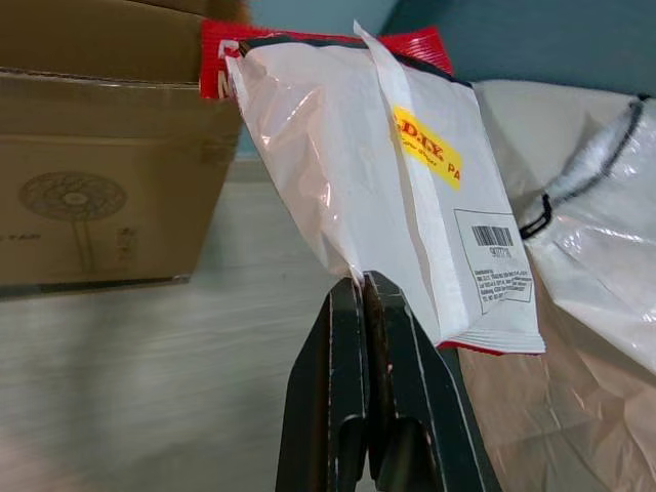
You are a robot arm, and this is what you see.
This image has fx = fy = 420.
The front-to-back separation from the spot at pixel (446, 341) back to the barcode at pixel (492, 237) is 32mm.
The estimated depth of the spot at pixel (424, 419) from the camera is 63mm.
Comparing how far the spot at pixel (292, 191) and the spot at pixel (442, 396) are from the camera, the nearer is the spot at pixel (442, 396).
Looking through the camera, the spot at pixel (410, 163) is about 145mm away.
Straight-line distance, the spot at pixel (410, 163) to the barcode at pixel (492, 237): 49mm.
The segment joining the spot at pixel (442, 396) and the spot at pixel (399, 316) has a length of 17mm.
